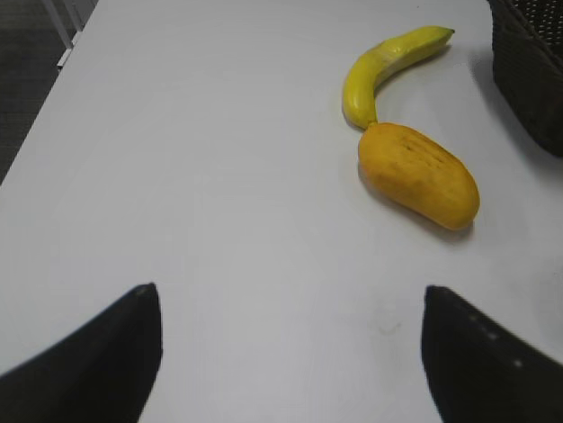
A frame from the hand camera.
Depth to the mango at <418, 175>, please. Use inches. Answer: 13.9
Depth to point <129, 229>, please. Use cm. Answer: 39.8
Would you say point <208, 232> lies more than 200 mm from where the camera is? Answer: yes
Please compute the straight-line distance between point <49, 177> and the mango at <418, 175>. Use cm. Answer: 35.1
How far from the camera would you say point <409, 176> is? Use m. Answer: 0.354
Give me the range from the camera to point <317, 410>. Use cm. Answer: 29.8
